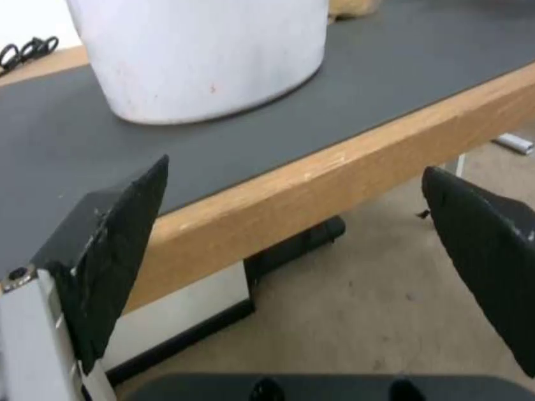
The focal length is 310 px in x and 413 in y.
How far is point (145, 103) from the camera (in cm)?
20.7
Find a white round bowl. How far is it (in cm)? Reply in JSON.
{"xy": [194, 24], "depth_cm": 17.6}
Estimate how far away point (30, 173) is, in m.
0.19
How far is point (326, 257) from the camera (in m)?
1.22
